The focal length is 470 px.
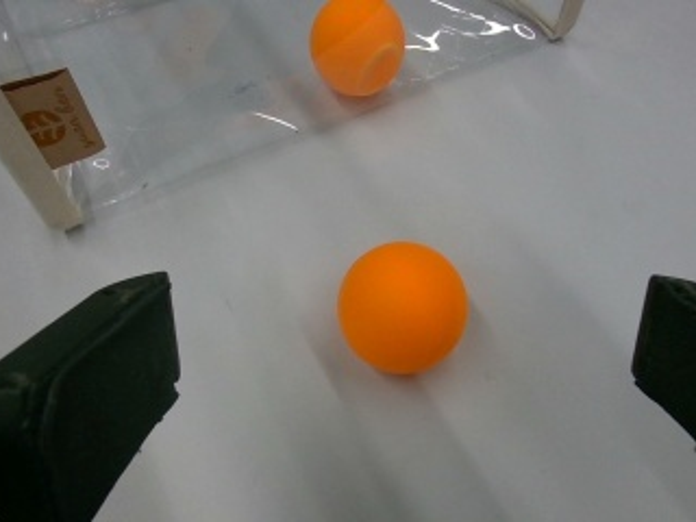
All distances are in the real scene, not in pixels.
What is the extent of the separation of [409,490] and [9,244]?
0.548ft

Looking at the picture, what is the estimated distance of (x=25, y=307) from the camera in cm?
16.7

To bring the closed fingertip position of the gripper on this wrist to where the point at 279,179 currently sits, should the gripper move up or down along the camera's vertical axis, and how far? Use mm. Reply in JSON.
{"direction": "up", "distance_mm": 40}

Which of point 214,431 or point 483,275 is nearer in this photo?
point 214,431

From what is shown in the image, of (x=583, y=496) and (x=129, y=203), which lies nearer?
(x=583, y=496)

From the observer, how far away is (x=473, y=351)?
0.16 metres

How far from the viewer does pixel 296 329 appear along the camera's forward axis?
0.534 ft

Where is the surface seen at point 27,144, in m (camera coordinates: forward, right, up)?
(0.142, -0.095, 0.034)

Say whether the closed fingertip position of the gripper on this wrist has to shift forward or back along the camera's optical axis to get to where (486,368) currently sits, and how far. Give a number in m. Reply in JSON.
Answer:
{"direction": "forward", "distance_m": 0.044}

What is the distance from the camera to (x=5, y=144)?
0.14 metres

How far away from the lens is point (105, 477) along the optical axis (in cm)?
6.5

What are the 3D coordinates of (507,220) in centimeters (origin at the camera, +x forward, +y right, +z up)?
(18.4, 6.3, 1.6)

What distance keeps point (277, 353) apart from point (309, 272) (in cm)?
3.2

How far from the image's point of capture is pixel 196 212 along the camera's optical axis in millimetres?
186

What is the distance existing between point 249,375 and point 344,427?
0.04 m

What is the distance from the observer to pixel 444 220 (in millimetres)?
184

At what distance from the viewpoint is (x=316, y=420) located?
0.486 ft

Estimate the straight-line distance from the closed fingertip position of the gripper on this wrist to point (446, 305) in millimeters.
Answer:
25

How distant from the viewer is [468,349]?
15.9 centimetres

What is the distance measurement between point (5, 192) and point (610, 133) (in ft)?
0.84

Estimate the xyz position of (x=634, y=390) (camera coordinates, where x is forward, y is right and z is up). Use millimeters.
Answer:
(152, 94, -43)

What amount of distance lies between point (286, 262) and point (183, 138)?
0.251ft

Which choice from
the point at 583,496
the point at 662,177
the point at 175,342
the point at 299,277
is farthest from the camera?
the point at 662,177

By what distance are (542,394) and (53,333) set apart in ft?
0.46

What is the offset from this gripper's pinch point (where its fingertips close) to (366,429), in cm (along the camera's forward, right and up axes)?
(3.5, -0.7, -4.6)

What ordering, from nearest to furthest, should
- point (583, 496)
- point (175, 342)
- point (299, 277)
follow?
point (175, 342)
point (583, 496)
point (299, 277)

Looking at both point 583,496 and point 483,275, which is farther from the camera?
point 483,275
